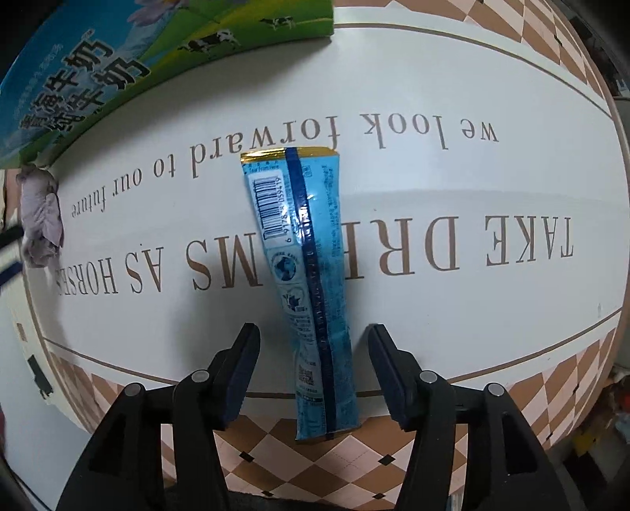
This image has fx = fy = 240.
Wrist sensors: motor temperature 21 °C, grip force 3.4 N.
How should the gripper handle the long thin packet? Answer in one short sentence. Grip it gently around the middle so the wrapper doesn't get crushed or burst.
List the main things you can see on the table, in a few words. Slim packet, green and blue carton, crumpled cloth
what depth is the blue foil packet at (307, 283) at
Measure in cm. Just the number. 9.8
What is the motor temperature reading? 21 °C
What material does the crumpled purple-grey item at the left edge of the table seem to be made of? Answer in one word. Fabric
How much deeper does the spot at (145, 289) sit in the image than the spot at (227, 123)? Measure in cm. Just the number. 2.3
